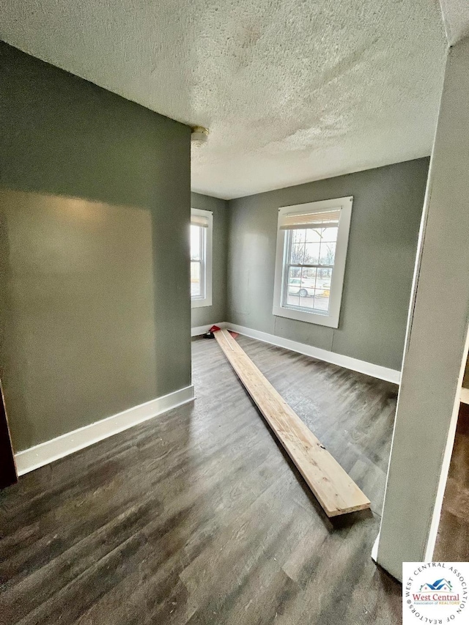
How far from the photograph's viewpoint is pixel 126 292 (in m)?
1.90

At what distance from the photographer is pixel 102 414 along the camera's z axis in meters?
1.91

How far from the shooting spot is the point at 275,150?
2.46 m

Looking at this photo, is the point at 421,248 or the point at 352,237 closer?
the point at 421,248

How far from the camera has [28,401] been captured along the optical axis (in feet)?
5.16

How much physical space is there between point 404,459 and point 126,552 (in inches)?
52.2

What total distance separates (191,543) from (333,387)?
2.09 meters

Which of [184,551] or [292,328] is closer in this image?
[184,551]

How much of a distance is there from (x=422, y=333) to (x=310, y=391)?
6.43ft

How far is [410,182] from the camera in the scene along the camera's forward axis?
2.64 metres

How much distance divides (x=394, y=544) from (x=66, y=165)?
264 cm

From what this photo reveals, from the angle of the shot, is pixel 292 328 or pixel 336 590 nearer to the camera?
pixel 336 590

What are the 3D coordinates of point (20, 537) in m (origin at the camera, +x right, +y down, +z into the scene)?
(-1.06, 1.11, 1.21)

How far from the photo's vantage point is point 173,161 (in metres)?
2.01

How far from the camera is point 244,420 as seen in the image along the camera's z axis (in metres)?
2.17

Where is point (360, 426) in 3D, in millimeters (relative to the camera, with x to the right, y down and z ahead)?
(1087, 983, 2107)

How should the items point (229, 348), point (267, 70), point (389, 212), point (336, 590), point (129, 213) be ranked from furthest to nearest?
point (229, 348) > point (389, 212) > point (129, 213) > point (267, 70) > point (336, 590)

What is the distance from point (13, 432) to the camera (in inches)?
60.7

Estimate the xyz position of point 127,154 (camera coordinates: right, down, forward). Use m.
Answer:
(-0.77, -1.14, 1.77)

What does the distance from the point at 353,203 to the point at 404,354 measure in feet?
9.00

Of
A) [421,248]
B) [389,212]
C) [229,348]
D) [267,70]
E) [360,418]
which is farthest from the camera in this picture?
[229,348]

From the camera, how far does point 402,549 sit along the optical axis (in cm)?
103

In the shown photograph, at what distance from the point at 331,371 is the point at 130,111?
3305 millimetres
